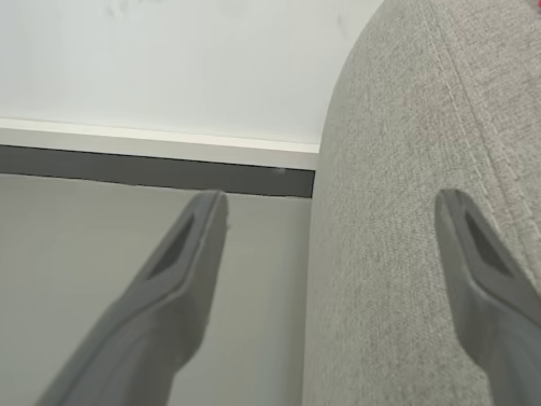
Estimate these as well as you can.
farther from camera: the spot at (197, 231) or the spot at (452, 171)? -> The spot at (452, 171).
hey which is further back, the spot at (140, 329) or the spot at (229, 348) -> The spot at (229, 348).
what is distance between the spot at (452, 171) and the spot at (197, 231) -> 0.081 m.
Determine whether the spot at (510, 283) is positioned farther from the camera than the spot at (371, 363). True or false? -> False.
